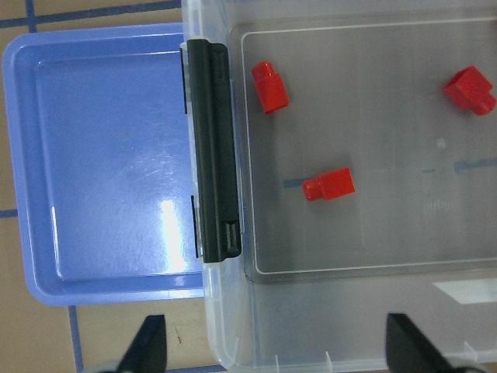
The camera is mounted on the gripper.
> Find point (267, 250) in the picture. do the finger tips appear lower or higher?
Lower.
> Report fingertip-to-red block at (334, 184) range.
Around 27.9 cm.
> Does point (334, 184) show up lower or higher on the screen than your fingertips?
Higher.
